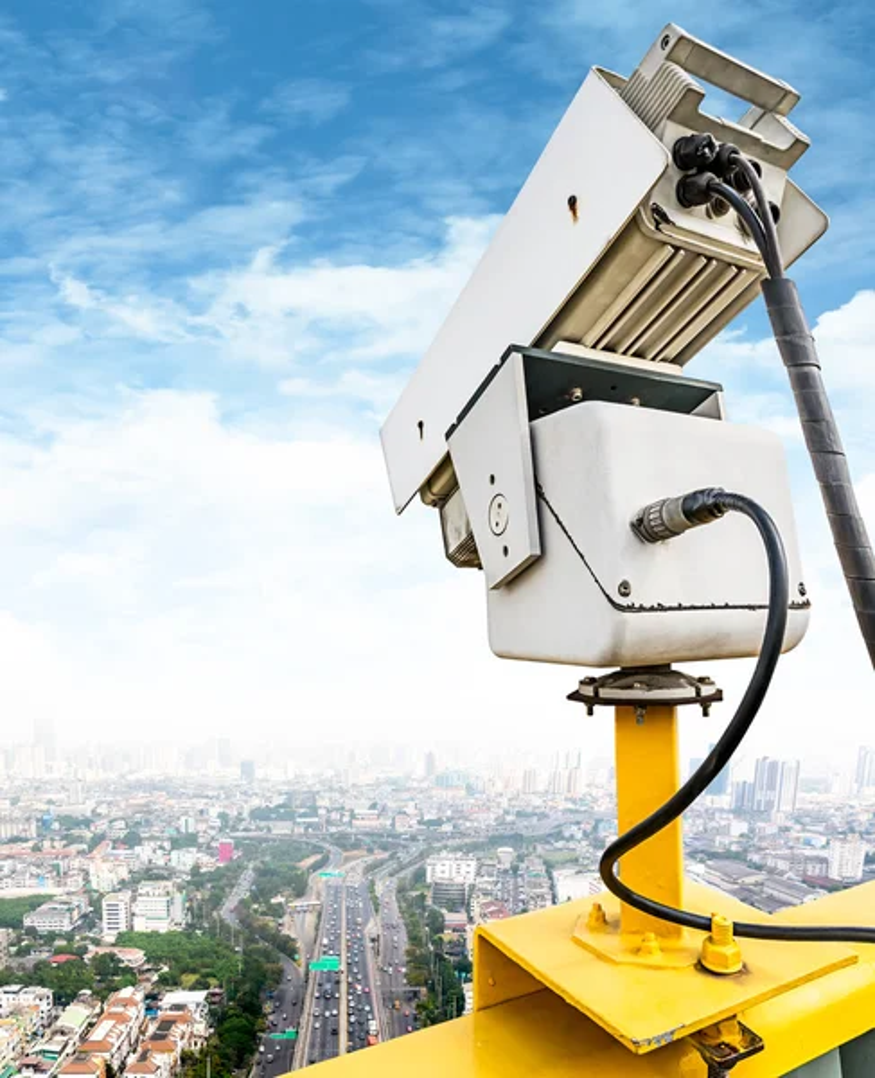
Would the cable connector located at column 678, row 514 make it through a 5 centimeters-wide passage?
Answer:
yes
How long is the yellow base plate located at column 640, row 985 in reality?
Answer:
approximately 27.1 centimeters
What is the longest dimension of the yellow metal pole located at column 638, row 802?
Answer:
approximately 17.5 centimeters
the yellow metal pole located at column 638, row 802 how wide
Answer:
approximately 4.8 centimeters
